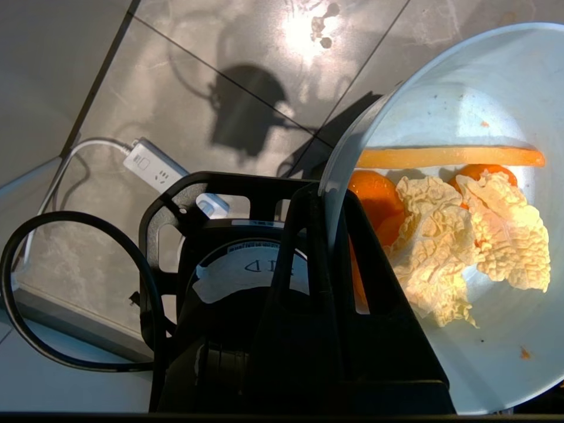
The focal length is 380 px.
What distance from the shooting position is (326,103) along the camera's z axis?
0.706 meters

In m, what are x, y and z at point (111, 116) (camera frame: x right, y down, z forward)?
(-0.308, -0.171, 0.692)

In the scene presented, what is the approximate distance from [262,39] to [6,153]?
1.403 ft

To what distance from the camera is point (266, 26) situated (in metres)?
0.655

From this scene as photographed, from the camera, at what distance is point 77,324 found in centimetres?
85.9

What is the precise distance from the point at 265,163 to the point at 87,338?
57.3 cm

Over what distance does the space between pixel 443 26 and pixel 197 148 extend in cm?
49.9

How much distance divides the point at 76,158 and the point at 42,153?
182mm

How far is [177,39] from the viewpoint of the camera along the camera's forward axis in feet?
2.146

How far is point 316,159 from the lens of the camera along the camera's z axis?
742 mm

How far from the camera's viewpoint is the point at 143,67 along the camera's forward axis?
2.184 feet

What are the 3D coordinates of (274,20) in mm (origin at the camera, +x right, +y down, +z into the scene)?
(-13, -327, 652)

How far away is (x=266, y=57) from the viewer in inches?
26.51

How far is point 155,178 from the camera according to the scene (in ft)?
2.316

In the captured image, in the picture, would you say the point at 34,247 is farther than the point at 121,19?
Yes

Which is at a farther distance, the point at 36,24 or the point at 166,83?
the point at 166,83

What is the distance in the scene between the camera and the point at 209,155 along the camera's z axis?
726mm

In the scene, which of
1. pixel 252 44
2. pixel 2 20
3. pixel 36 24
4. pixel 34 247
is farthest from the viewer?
pixel 34 247

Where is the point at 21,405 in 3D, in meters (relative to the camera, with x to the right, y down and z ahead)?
(-0.450, 0.336, 0.653)

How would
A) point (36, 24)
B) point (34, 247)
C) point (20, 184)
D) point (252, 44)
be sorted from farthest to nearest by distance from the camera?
1. point (34, 247)
2. point (252, 44)
3. point (20, 184)
4. point (36, 24)

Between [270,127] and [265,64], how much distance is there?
110mm
